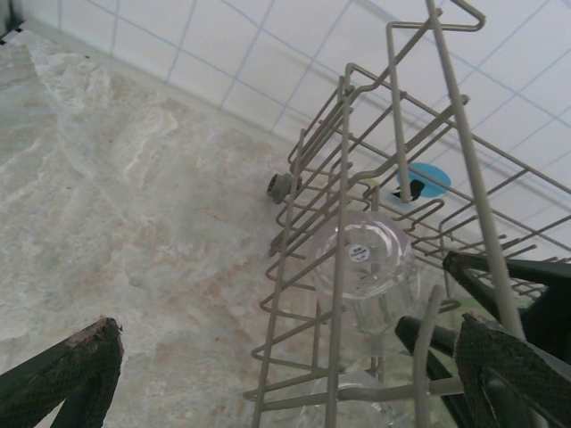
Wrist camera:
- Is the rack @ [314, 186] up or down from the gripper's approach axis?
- Down
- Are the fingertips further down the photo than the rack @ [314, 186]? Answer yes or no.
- Yes
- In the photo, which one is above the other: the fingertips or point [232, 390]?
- The fingertips
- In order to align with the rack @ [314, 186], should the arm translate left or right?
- Right
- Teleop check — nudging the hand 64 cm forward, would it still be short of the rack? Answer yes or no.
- No
